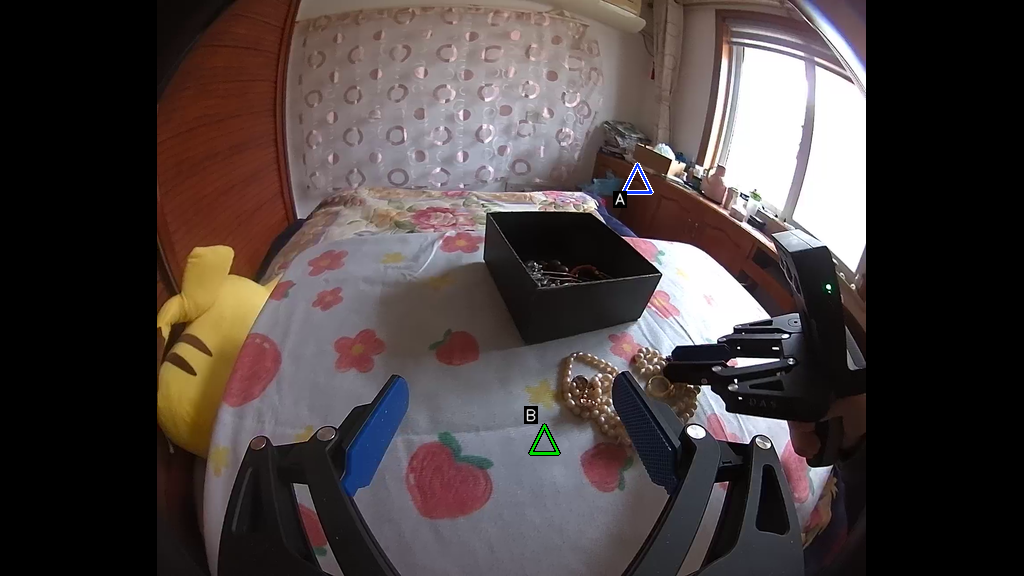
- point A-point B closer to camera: point B
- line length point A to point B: 196 cm
